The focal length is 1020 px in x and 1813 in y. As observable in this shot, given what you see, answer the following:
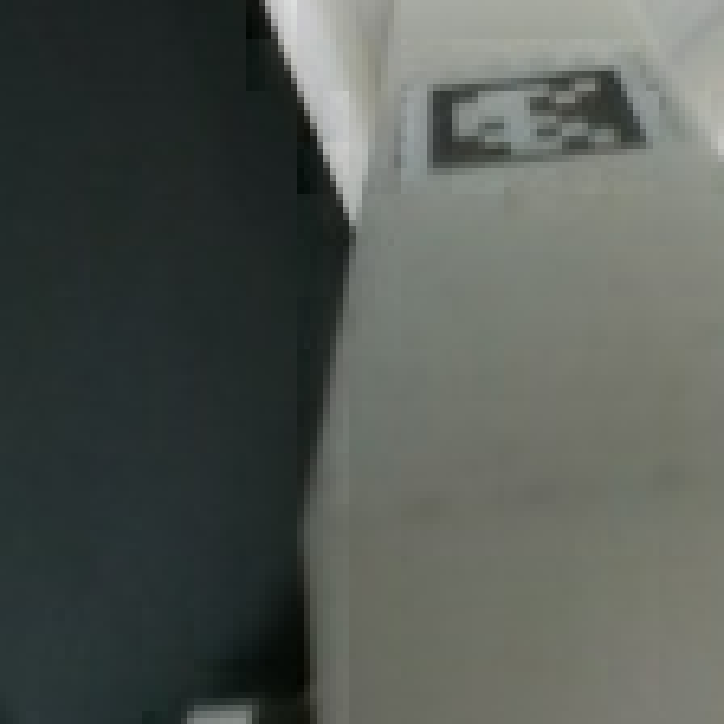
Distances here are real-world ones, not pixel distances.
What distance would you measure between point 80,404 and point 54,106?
33 millimetres

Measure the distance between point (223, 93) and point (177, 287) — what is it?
0.02 meters

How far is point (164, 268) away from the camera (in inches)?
7.73

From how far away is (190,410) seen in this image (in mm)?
204

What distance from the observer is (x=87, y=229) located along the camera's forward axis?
19.5 cm

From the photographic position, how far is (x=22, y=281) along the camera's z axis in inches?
7.77

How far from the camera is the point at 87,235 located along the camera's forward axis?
0.640 feet

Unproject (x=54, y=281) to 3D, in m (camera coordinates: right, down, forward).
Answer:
(-0.055, -0.009, 0.197)

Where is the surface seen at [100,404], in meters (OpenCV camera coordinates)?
(-0.049, 0.004, 0.203)

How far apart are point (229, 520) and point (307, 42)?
0.07 metres

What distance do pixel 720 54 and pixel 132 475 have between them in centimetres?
12.0

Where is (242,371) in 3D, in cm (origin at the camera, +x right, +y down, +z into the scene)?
(-2.3, 0.1, 20.2)

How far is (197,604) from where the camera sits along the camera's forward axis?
215 millimetres

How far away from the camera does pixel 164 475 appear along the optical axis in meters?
0.21

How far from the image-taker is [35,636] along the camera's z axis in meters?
0.22

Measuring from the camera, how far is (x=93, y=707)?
0.724 feet

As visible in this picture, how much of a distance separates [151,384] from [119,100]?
3.2 centimetres
